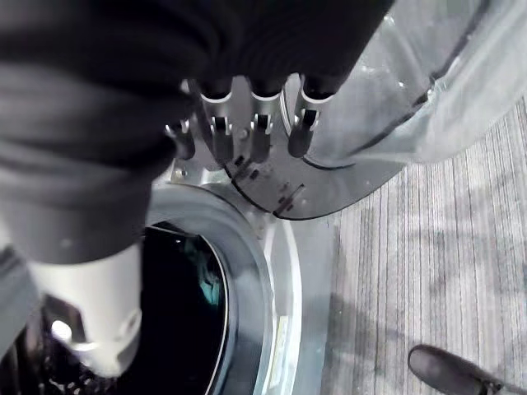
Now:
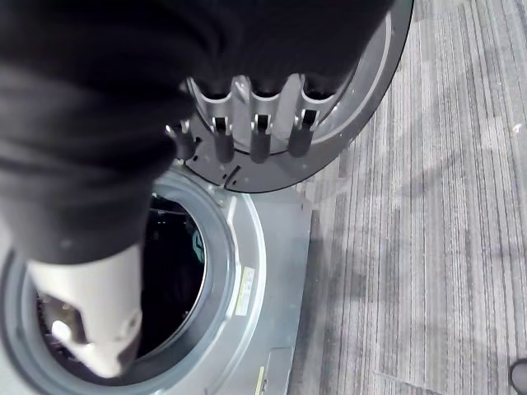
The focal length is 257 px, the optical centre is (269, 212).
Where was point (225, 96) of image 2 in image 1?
on the gripper
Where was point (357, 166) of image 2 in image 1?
moved
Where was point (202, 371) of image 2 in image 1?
out of view
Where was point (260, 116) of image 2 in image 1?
on the gripper
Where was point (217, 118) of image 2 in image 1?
on the gripper
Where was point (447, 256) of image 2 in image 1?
on the gripper
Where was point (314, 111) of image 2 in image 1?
on the gripper
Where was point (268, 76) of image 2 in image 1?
on the gripper
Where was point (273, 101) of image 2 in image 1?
on the gripper
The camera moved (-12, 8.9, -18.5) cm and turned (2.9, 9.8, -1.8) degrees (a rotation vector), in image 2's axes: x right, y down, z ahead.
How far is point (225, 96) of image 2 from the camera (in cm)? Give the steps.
Match in image 1: it moves with the camera, so can't triangulate
Estimated depth ≈ 12.6 cm
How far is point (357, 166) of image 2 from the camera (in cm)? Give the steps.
Match in image 1: it moved, so can't triangulate
Estimated depth ≈ 7.4 cm
